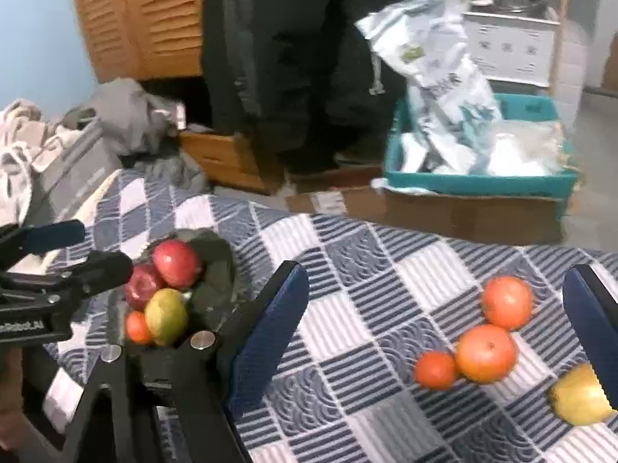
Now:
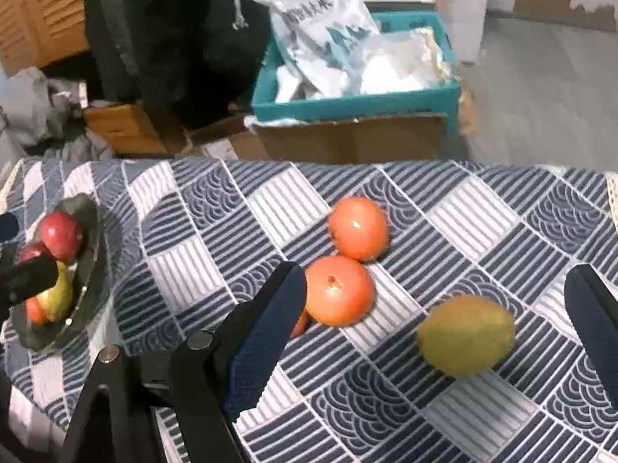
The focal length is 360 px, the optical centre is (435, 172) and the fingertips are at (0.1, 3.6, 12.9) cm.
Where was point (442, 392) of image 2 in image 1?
[561, 439]
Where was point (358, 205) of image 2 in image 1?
[515, 284]
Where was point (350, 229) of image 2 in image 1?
[505, 304]
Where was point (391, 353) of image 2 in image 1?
[523, 406]
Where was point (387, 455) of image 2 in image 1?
out of view
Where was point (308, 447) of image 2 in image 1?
out of view
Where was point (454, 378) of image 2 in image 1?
[572, 427]
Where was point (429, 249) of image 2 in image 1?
[558, 322]
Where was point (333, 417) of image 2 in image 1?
[471, 457]
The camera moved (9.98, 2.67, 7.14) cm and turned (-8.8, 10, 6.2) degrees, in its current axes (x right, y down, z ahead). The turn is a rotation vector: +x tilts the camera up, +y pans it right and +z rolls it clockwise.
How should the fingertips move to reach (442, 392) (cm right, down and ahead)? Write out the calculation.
Match in image 1: (561, 439)
Lens distortion: too large to triangulate
Estimated depth: about 27.4 cm
Right of the camera: about 0.6 cm
Down from the camera: about 19.5 cm
From the fingertips = (right, down, depth) - fingertips = (0.6, 19.5, 27.4) - (0.1, 3.6, 12.9) = (0.5, 15.9, 14.5) cm
Between the fingers? no
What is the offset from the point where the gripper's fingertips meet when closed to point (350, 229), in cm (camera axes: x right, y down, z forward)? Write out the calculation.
Match in image 1: (505, 304)
Lens distortion: too large to triangulate
Estimated depth: about 32.1 cm
Right of the camera: about -7.8 cm
Down from the camera: about 5.2 cm
From the fingertips = (right, down, depth) - fingertips = (-7.8, 5.2, 32.1) - (0.1, 3.6, 12.9) = (-7.9, 1.6, 19.2) cm
Between the fingers? no
